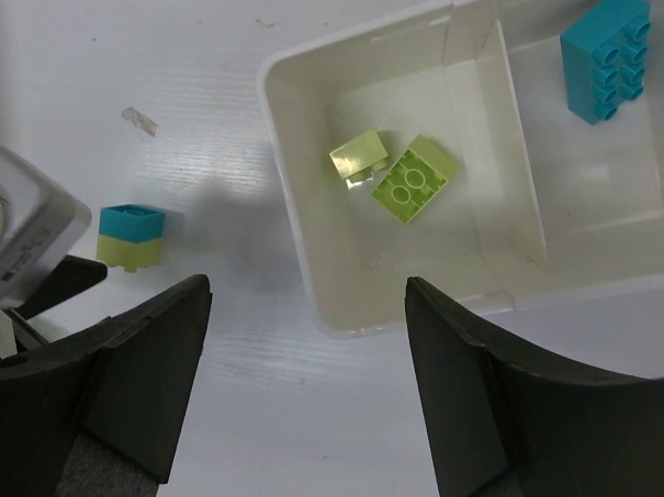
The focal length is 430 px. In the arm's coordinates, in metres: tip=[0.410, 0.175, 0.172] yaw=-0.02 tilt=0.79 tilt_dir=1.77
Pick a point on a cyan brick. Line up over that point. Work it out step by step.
Cyan brick: pixel (607, 53)
Spot straight below the gripper: (362, 236)
Error right in the picture ≈ 0.122 m
Error up in the picture ≈ 0.095 m
Picture right, in the arm's axes = (cos(yaw), sin(yaw)) = (cos(-0.02), sin(-0.02)) = (1.000, -0.020)
Picture up, in the arm's axes = (-sin(yaw), cos(yaw)) = (0.020, 1.000)
Move = error right × picture right + error up × picture up = 0.122 × (1.000, -0.020) + 0.095 × (0.020, 1.000) = (0.124, 0.093) m
Target = tip + move = (0.410, 0.175) + (0.124, 0.093) = (0.534, 0.268) m
Length of the move = √(0.124² + 0.093²) = 0.155 m
Already lined up (within 0.02 m)? 0.155 ≥ 0.02, so no
